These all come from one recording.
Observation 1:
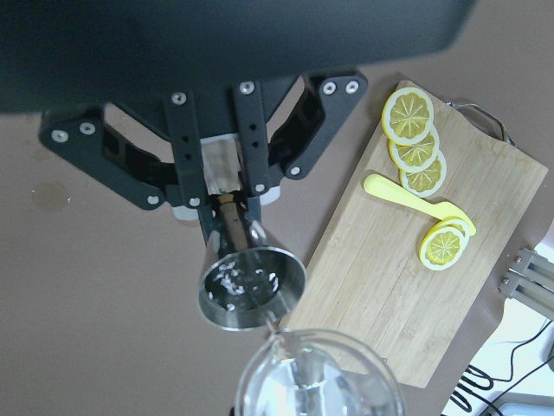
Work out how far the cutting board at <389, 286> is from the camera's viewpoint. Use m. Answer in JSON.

{"estimate_m": 0.477}

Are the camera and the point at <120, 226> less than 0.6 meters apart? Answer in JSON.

{"estimate": true}

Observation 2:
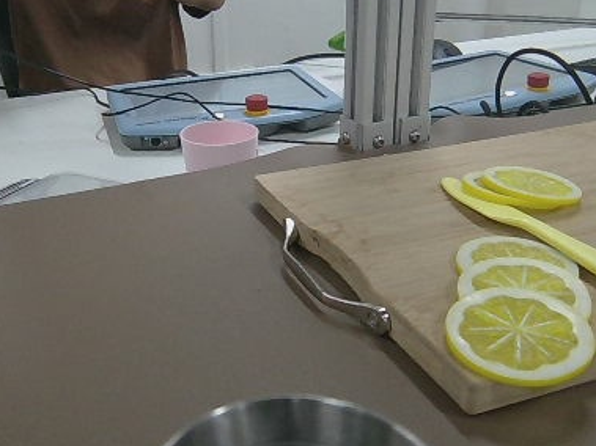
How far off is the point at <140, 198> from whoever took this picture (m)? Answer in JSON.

{"estimate_m": 0.495}

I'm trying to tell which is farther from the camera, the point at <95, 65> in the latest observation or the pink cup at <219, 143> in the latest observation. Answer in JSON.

{"estimate": "point at <95, 65> in the latest observation"}

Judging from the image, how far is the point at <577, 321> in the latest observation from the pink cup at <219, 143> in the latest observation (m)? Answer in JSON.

{"estimate_m": 0.468}

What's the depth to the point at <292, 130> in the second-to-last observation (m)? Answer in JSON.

{"estimate_m": 0.195}

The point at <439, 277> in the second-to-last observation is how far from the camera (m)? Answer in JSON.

{"estimate_m": 0.496}

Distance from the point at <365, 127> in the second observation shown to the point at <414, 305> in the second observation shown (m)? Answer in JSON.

{"estimate_m": 0.242}

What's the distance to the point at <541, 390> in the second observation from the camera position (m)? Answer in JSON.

{"estimate_m": 0.307}

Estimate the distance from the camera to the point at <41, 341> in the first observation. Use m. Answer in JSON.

{"estimate_m": 0.392}

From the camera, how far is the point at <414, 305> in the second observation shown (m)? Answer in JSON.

{"estimate_m": 0.342}

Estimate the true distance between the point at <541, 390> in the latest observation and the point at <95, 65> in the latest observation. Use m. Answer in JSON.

{"estimate_m": 1.292}

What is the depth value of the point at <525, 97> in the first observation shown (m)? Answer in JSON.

{"estimate_m": 0.476}

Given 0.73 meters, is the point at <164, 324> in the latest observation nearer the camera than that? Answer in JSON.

{"estimate": true}

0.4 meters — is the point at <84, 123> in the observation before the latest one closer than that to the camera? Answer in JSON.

{"estimate": true}

